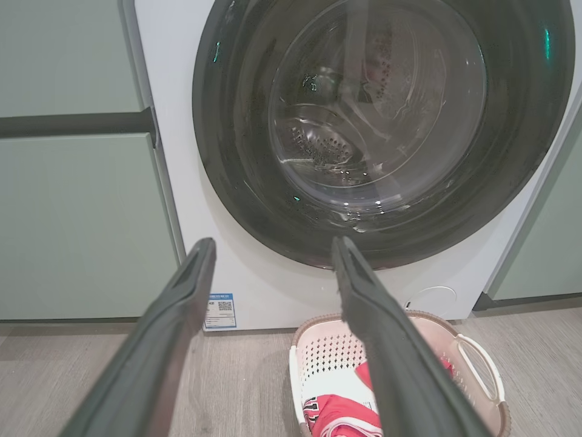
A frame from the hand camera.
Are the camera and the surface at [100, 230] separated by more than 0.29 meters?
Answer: yes
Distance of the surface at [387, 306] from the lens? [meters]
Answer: I'd estimate 0.079 meters.
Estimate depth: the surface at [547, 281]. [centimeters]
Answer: I'd say 66.5 centimeters.
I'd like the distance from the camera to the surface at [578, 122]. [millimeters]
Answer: Its depth is about 460 millimeters.
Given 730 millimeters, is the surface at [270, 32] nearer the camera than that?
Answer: yes
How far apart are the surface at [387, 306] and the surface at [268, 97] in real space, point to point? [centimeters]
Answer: Close to 37.9 centimeters.
